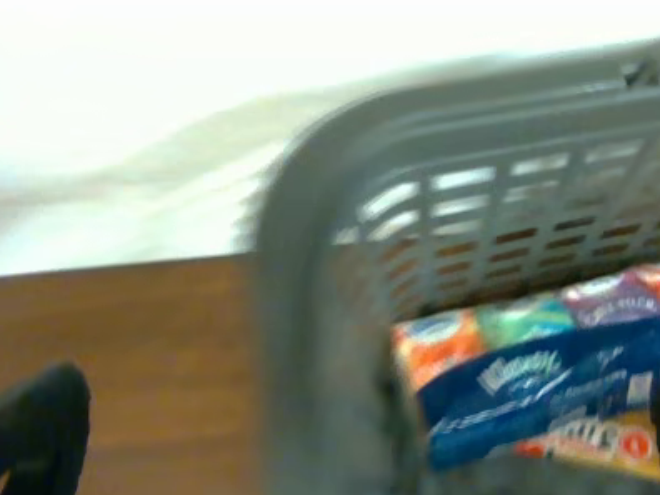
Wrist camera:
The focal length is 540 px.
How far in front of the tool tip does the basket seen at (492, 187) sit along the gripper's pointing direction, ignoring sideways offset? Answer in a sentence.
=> The gripper's remaining advance to be level with the basket seen at (492, 187) is 15.9 centimeters.
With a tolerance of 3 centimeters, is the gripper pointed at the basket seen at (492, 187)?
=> No
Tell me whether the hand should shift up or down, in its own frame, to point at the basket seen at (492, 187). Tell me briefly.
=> Shift down.
